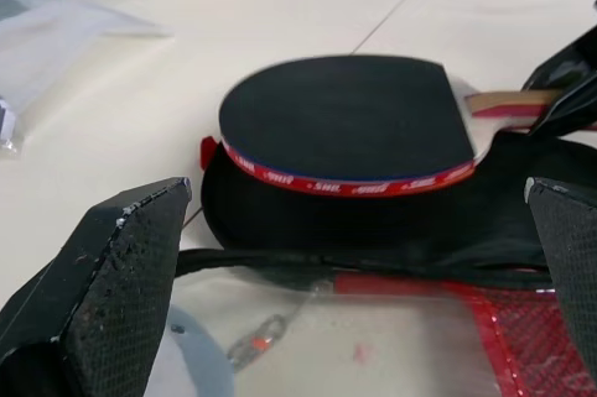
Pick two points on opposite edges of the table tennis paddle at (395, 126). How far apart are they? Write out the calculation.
Actual size ~ 18.6 cm
Edge pixels: (221, 126), (529, 126)
Size in the image = 529 - 221 = 308 px
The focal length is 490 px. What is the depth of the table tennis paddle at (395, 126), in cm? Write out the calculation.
Depth = focal length * actual size / size in the image = 490 * 18.6 / 308 = 29.6 cm
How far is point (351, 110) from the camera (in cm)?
28.8
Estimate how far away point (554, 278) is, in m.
0.093
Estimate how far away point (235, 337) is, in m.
0.248
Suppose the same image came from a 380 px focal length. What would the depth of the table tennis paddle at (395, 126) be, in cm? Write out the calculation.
Depth = focal length * actual size / size in the image = 380 * 18.6 / 308 = 22.9 cm
